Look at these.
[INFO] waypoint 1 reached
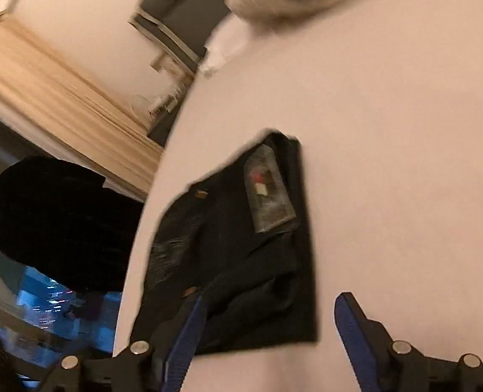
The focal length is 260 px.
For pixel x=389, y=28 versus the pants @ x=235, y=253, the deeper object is pixel x=389, y=28.
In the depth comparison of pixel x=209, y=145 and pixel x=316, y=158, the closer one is pixel x=316, y=158.
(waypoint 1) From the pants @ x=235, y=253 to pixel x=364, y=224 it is 12.4cm.
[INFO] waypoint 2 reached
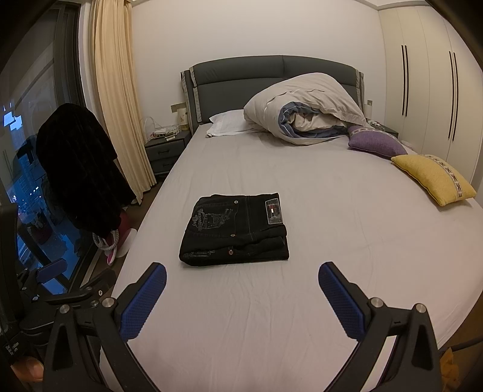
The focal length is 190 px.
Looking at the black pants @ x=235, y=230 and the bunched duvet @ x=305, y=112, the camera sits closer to the black pants.
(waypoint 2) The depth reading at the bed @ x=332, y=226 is 49.7cm.
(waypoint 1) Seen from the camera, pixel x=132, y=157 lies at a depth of 185.0cm.
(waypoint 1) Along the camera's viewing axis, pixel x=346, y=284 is 18.6cm out.
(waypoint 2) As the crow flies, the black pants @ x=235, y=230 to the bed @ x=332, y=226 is 28.0cm.
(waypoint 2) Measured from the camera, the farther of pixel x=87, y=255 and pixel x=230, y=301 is pixel x=87, y=255.
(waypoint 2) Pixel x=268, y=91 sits 116.4cm from the camera.
